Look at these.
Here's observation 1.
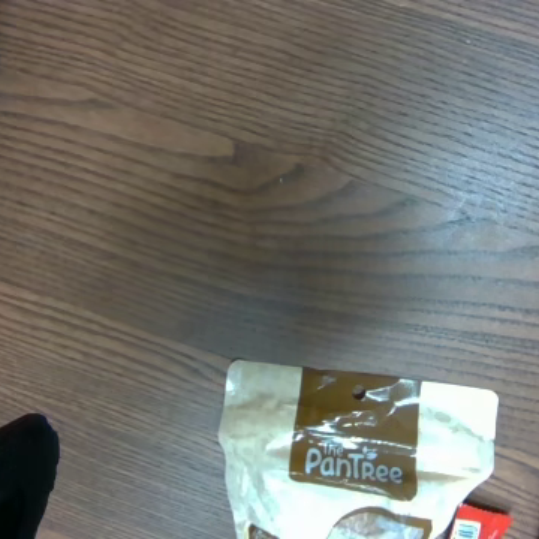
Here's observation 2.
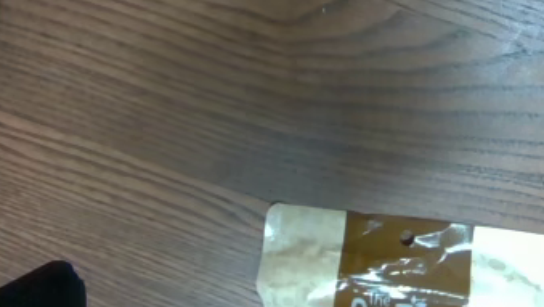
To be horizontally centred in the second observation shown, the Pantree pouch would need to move left.
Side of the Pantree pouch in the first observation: right.
